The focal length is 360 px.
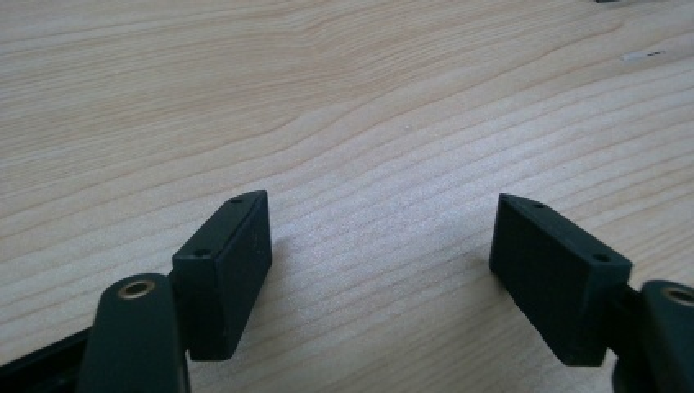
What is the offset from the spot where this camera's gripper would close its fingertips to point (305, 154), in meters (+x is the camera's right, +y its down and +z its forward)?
(-0.025, -0.023, 0.015)

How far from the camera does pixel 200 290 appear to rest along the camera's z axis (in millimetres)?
66

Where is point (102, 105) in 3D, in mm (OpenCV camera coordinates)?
(-97, -36, 139)

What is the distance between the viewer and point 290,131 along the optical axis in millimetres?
134

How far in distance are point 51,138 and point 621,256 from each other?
0.177 metres

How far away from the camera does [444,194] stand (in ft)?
0.398

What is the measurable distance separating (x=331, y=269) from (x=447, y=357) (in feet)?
0.134

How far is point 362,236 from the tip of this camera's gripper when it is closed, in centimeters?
0.7

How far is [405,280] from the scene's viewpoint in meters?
0.107

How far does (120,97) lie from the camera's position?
0.142m

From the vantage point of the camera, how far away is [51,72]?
0.148m

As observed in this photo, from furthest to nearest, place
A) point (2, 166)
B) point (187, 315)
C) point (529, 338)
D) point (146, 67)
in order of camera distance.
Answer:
1. point (146, 67)
2. point (2, 166)
3. point (529, 338)
4. point (187, 315)

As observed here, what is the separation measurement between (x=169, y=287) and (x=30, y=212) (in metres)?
0.091

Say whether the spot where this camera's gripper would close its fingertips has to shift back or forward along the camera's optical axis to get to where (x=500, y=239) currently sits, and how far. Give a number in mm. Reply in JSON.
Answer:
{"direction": "back", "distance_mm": 23}

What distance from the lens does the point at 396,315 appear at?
0.335 ft

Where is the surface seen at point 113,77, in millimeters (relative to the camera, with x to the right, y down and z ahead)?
(-97, -50, 147)

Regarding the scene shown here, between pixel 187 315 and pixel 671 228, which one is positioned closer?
pixel 187 315

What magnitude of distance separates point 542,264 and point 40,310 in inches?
5.31

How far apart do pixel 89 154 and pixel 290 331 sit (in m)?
0.099

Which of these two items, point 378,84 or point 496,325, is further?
point 378,84

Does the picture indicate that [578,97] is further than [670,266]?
Yes

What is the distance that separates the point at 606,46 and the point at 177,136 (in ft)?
0.613

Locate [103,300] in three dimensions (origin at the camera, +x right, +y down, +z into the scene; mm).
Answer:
(-42, 18, 61)

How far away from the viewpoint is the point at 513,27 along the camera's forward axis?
6.47 inches

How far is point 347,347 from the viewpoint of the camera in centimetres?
9.8

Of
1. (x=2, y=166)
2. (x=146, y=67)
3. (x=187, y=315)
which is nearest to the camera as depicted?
(x=187, y=315)

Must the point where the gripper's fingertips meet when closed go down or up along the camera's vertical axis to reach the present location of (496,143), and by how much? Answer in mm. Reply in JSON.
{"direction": "up", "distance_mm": 27}
